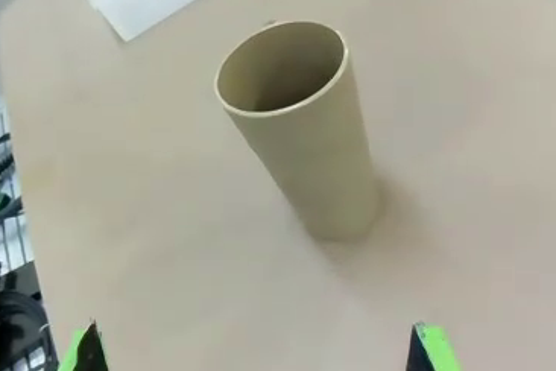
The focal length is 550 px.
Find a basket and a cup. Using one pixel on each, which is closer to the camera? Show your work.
Basket: pixel (114, 8), depth ≈ 67.8 cm
Cup: pixel (301, 126), depth ≈ 31.6 cm
Comparison: 31.6 < 67.8
Answer: cup
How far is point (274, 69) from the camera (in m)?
0.37
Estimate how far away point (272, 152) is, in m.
0.34
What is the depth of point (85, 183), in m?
0.57
